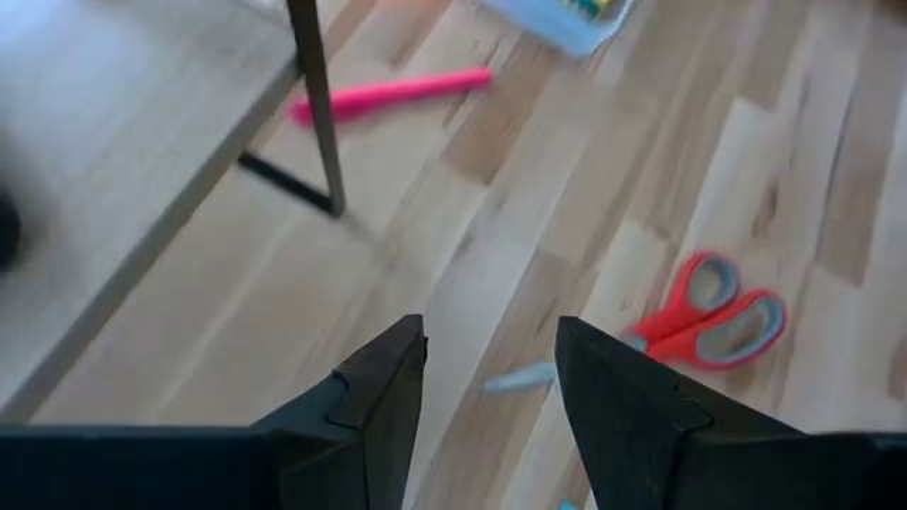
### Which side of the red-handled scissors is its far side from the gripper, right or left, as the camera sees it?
right

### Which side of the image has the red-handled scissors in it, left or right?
right

